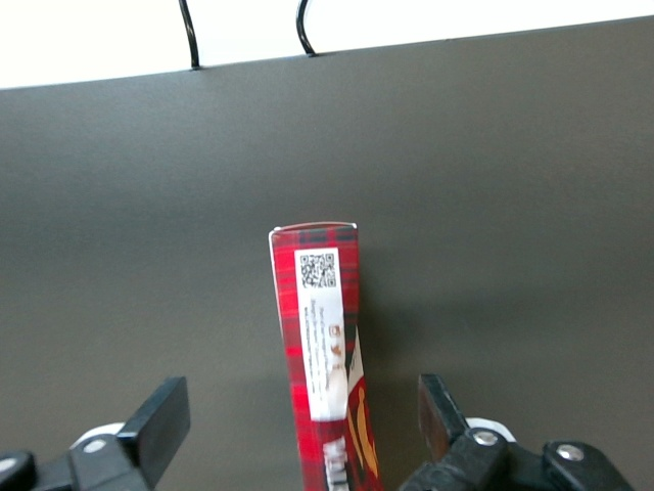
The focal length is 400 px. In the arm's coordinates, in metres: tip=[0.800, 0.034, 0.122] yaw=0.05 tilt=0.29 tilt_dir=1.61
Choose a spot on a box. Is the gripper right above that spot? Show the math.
Box: at (319, 339)
Going straight down, the gripper lands at: (302, 373)
Offset right in the image ≈ 0.008 m
Offset up in the image ≈ 0.015 m
Image right, in the arm's axes = (cos(yaw), sin(yaw)) = (cos(0.05), sin(0.05)) = (0.999, 0.050)
Image up, in the arm's axes = (-sin(yaw), cos(yaw)) = (-0.050, 0.999)
Move = offset right · image right + offset up · image up = 0.008 · (0.999, 0.050) + 0.015 · (-0.050, 0.999) = (0.007, 0.015) m
Target = tip + move = (0.800, 0.034) + (0.007, 0.015) = (0.807, 0.049) m
Length of the move = √(0.007² + 0.015²) = 0.017 m
Lined up (within 0.02 m)? 0.017 < 0.02, so yes
